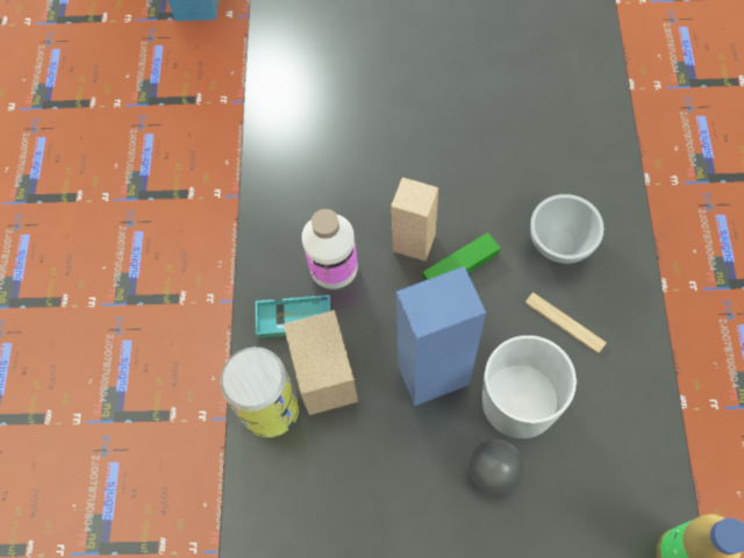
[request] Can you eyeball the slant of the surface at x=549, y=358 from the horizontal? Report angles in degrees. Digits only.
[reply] 88
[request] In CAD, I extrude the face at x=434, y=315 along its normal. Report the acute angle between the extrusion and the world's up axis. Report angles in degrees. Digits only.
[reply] 0
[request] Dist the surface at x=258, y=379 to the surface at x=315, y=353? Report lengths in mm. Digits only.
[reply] 74
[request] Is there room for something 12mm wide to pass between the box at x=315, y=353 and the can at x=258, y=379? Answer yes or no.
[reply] no
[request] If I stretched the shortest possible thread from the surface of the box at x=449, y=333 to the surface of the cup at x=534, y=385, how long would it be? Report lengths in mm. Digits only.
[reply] 13
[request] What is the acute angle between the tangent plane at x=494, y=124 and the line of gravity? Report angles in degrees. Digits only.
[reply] 90
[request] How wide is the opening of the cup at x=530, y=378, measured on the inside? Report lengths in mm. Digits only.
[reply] 87
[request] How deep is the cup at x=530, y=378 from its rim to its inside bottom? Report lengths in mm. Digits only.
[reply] 82
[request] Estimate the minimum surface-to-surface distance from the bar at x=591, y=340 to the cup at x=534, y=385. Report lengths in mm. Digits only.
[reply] 58
